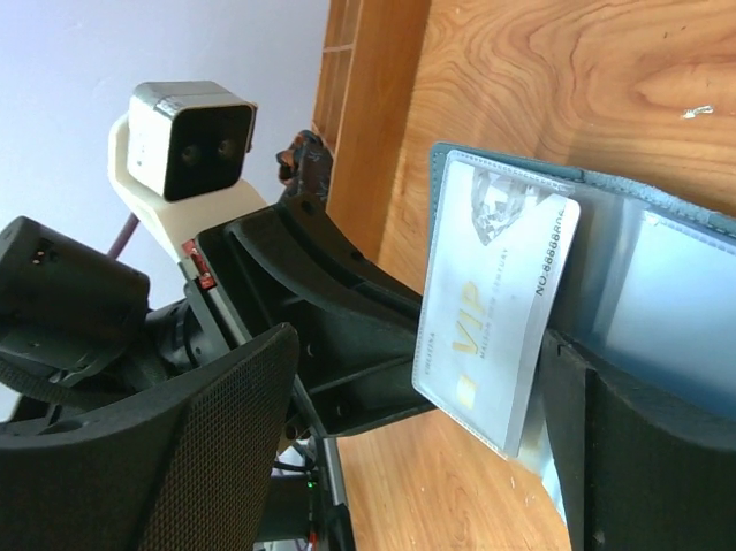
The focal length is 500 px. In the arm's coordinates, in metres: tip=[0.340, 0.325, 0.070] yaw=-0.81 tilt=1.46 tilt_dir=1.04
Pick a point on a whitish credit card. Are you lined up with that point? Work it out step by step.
Whitish credit card: at (495, 304)
Where the gripper would land if it went straight down: (496, 347)
Gap right in the picture ≈ 0.006 m
Gap up in the picture ≈ 0.012 m
Picture right, in the arm's axes = (cos(yaw), sin(yaw)) = (cos(-0.81), sin(-0.81)) = (0.689, -0.724)
Picture up, in the arm's axes = (-sin(yaw), cos(yaw)) = (0.724, 0.689)
Move = gap right · picture right + gap up · picture up = 0.006 · (0.689, -0.724) + 0.012 · (0.724, 0.689) = (0.013, 0.004) m
New position = tip + move = (0.340, 0.325) + (0.013, 0.004) = (0.353, 0.329) m
Length of the move = √(0.013² + 0.004²) = 0.014 m
Lined up (within 0.02 m)? 0.014 < 0.02, so yes
